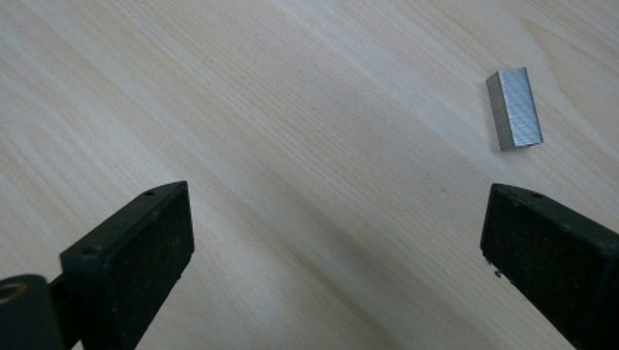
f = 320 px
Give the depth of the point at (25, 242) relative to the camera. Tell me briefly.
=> About 0.149m.
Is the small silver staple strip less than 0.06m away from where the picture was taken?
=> No.
